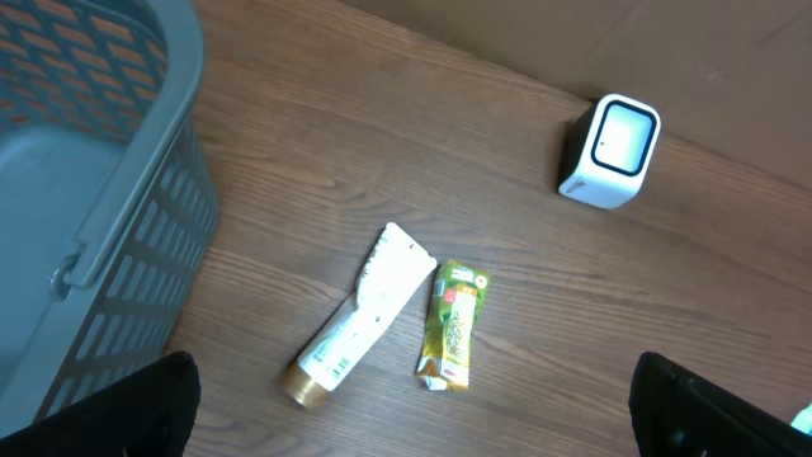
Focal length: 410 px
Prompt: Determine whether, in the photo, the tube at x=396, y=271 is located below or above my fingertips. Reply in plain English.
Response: In the photo, the tube at x=396, y=271 is above the fingertips.

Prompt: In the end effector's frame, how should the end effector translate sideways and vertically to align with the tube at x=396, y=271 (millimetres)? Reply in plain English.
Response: Aligning the claw with the tube at x=396, y=271 in the end effector's frame takes 13 mm left and 172 mm down.

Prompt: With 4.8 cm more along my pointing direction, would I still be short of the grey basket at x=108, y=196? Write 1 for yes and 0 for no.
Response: 1

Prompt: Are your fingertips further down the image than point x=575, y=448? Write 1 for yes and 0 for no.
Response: 0.

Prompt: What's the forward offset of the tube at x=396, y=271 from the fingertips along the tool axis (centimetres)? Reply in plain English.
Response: Along the gripper's pointing direction, the tube at x=396, y=271 lies ahead of the fingertips by 32 cm.

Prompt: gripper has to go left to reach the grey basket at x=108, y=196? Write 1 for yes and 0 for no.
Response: 1

